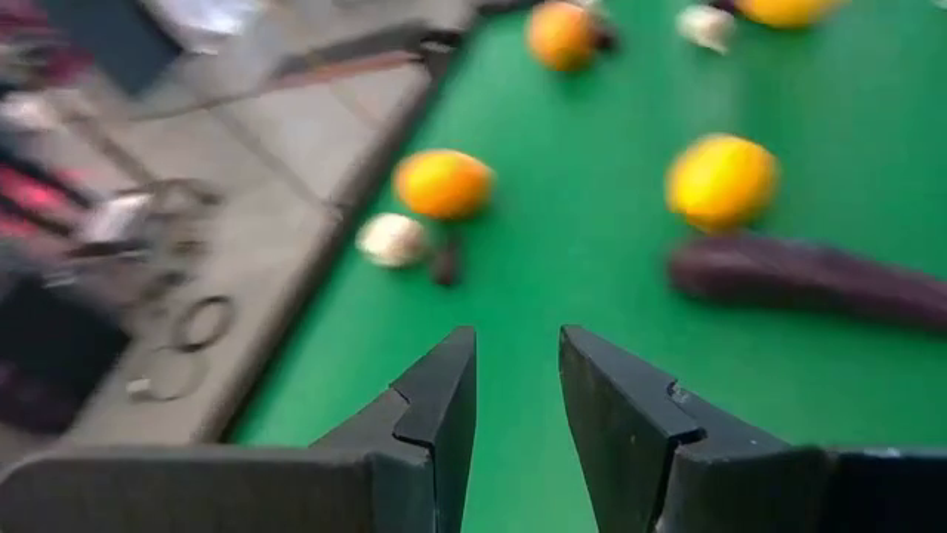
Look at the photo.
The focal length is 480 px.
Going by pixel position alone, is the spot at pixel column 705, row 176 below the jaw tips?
No.
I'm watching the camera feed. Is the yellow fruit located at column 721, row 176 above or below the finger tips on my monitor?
In the photo, the yellow fruit located at column 721, row 176 is above the finger tips.
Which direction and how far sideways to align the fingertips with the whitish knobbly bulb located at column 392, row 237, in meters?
My estimate is 0.08 meters left.
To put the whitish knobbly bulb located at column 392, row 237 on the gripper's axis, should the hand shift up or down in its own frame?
Shift down.
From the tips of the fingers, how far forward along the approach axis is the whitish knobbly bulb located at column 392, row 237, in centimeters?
About 28 centimeters.
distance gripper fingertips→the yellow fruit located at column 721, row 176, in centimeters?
It measures 24 centimeters.
